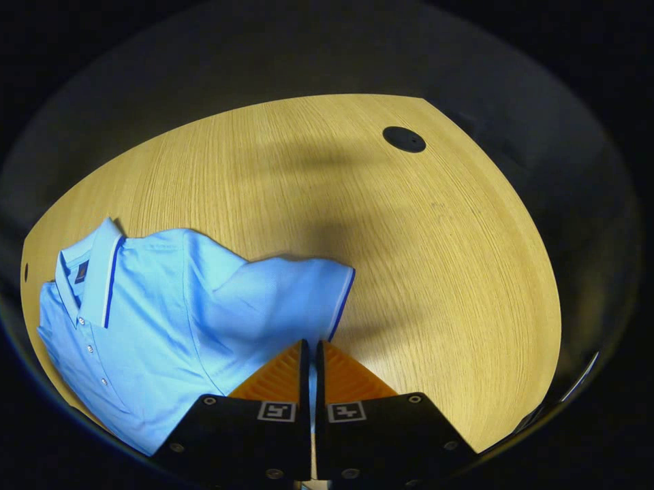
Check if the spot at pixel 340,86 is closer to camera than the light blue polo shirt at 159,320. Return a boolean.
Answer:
False
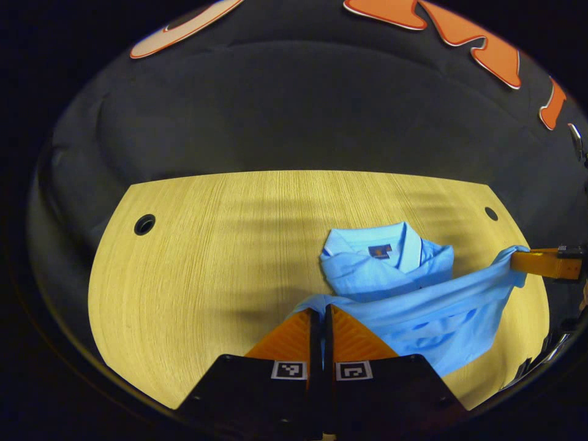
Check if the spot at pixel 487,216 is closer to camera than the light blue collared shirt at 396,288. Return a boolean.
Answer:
False
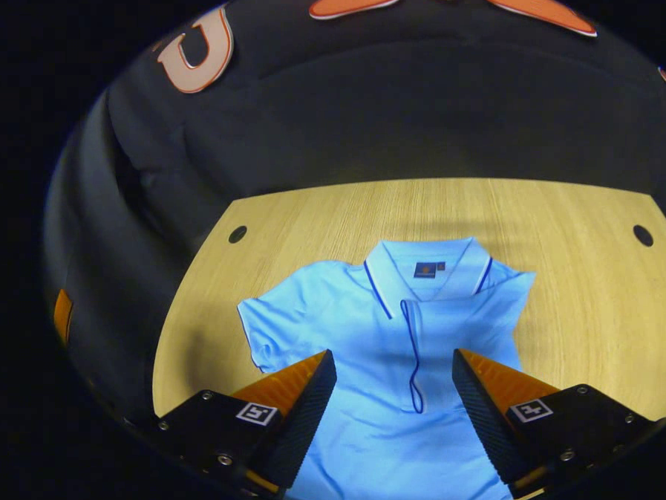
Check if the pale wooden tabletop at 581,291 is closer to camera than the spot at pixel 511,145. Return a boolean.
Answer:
True
